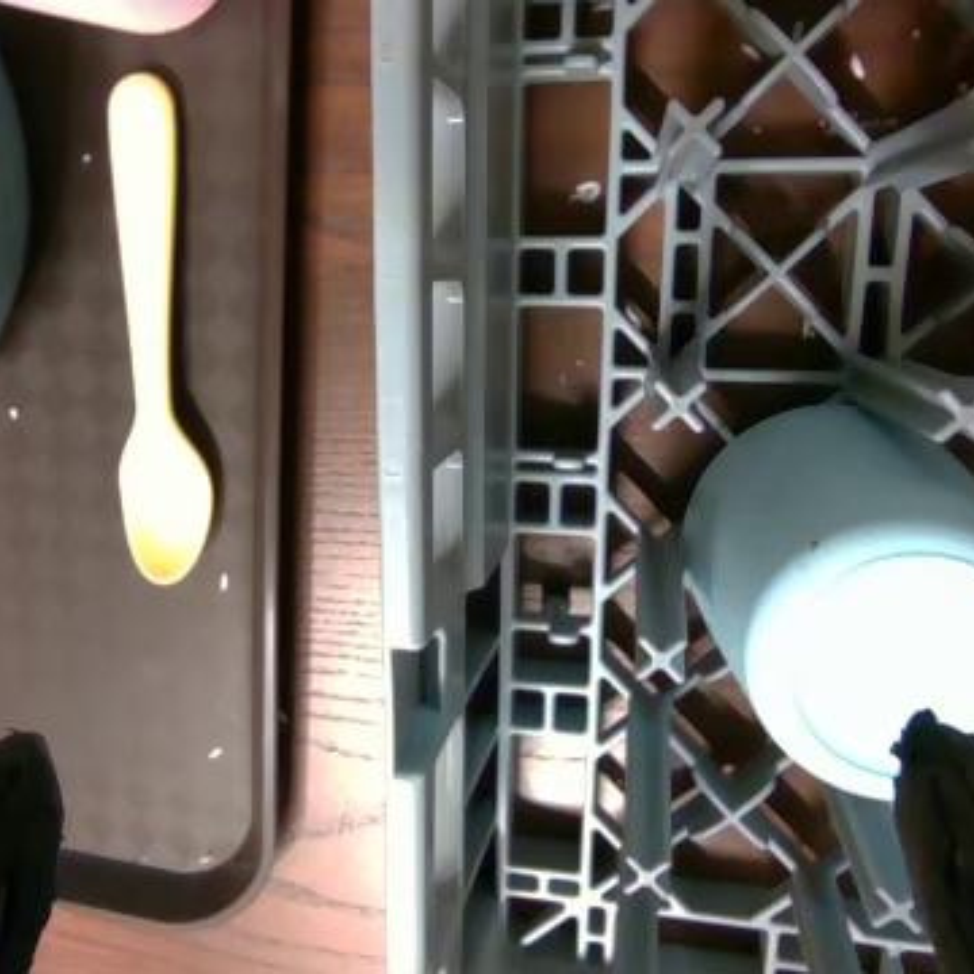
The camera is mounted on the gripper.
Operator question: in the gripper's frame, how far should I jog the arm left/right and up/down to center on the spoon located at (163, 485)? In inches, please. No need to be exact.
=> left 4 / down 2
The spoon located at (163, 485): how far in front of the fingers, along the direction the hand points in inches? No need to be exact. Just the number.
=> 8
